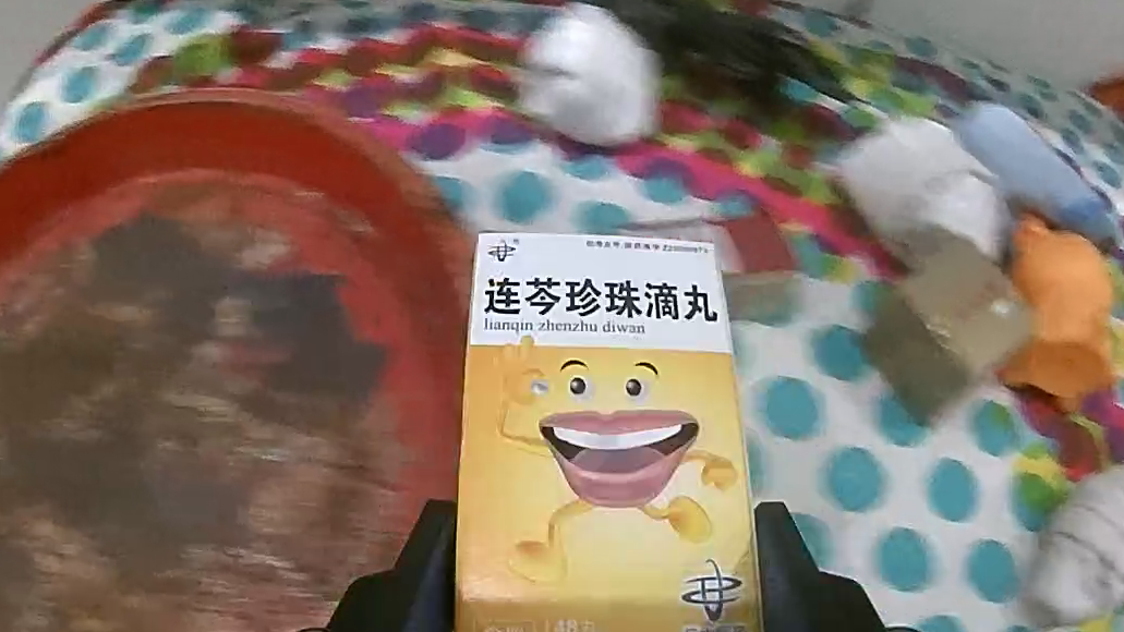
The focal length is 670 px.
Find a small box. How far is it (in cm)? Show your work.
Pixel: (606, 524)
Opposite edges: (460, 454), (745, 454)
Apparent span = 745 - 460 = 285 px
Physical span ~ 4.8 cm
Distance = focal length * physical span / apparent span = 670 * 4.8 / 285 = 11.3 cm
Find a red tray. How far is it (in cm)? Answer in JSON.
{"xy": [152, 397], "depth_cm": 20.4}
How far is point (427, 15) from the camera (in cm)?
31.9
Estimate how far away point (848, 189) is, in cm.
27.0
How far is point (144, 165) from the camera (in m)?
0.247
